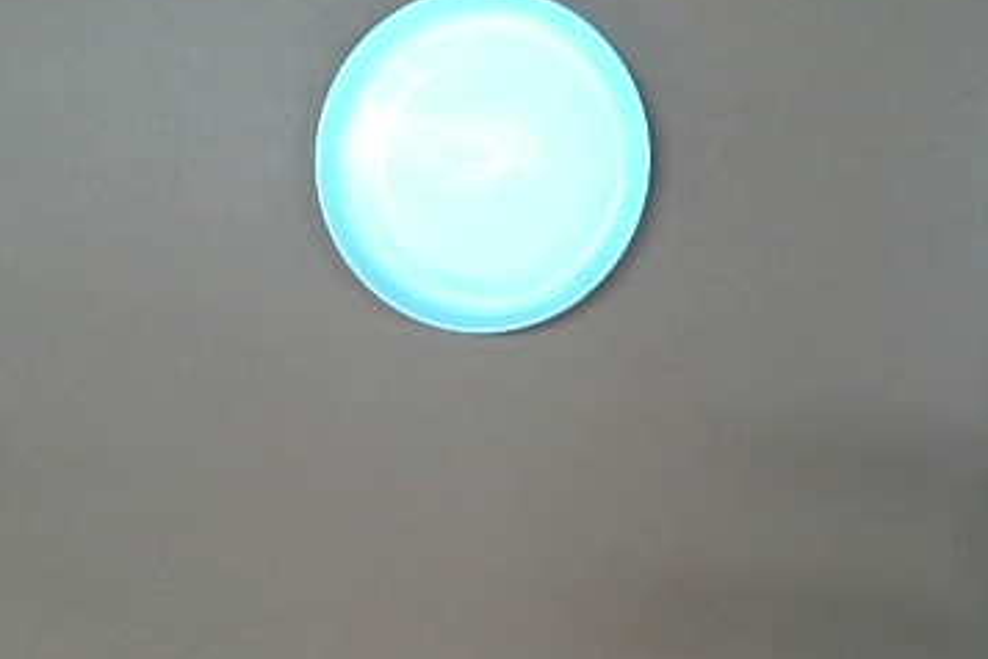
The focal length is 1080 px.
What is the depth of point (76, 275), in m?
0.645
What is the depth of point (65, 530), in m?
0.677
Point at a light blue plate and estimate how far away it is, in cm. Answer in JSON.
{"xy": [480, 128], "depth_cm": 59.4}
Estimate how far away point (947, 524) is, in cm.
61.4
